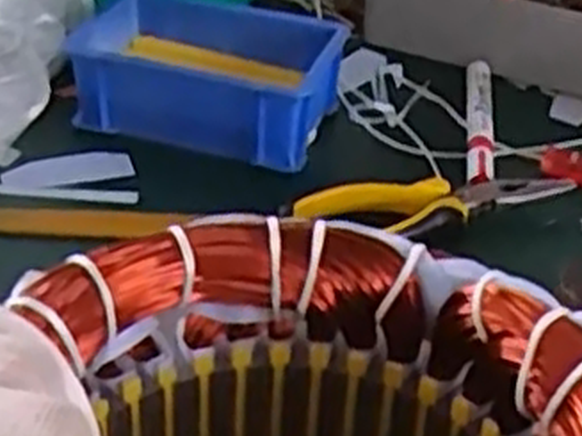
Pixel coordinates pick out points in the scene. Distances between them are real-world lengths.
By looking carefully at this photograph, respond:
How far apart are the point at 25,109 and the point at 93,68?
44 millimetres

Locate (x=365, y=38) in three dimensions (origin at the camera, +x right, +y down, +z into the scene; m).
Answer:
(0.051, -0.122, 0.709)

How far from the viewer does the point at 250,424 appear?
261mm

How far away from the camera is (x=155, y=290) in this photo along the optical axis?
0.759 ft

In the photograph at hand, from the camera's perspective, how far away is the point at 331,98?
0.631 meters

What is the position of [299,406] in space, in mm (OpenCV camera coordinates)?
(2, 46, 258)

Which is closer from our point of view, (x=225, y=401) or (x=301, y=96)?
(x=225, y=401)

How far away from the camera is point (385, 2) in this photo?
700 mm

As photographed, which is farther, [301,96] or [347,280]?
[301,96]

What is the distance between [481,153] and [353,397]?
0.354m

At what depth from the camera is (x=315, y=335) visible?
251 millimetres

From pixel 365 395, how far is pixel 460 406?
2.5 centimetres

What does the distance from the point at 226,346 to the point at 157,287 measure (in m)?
0.029

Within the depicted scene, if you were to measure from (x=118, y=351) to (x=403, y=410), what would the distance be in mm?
68

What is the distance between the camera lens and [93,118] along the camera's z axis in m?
0.606

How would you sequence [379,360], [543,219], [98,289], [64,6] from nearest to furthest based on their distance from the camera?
[98,289], [379,360], [543,219], [64,6]

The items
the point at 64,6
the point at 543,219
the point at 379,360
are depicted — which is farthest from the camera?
the point at 64,6

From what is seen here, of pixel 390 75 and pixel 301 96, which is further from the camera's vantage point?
pixel 390 75

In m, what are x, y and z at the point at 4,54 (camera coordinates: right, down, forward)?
(-0.154, -0.088, 0.564)

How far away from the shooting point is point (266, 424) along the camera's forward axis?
262mm

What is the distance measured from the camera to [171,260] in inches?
9.13

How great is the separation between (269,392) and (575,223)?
0.341 m

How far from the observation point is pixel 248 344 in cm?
25.2
